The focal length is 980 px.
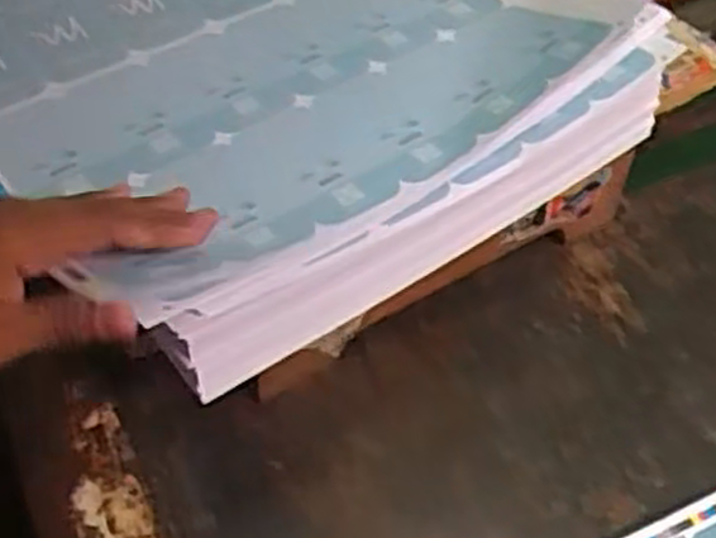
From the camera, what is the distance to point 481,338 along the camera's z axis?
742mm

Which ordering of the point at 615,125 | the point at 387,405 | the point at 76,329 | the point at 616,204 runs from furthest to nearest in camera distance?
the point at 616,204 > the point at 387,405 > the point at 615,125 > the point at 76,329

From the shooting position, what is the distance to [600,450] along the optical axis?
679 millimetres

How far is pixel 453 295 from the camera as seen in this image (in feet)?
2.499

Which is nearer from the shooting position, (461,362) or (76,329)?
(76,329)

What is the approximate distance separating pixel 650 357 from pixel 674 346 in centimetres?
2.1

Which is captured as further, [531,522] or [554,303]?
[554,303]

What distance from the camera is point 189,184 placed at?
20.50 inches

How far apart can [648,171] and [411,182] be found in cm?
41.6

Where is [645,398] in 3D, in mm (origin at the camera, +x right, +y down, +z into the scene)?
(203, 91, 707)

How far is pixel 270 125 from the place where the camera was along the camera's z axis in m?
0.554

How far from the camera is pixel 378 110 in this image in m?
0.558

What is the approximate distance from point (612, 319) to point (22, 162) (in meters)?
0.449

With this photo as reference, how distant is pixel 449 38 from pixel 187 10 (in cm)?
17.5

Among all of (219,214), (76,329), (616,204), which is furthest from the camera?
(616,204)

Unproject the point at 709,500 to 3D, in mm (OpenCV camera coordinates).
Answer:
(228, 150, 656)

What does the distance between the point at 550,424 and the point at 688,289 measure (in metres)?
0.170

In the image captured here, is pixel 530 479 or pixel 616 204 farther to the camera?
pixel 616 204

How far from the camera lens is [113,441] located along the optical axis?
64.8 centimetres

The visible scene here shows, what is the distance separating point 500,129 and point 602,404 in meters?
0.256

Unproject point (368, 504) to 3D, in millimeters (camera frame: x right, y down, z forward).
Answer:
(7, 152, 647)

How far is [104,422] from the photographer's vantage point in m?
0.655

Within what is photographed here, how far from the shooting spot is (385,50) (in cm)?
60.6
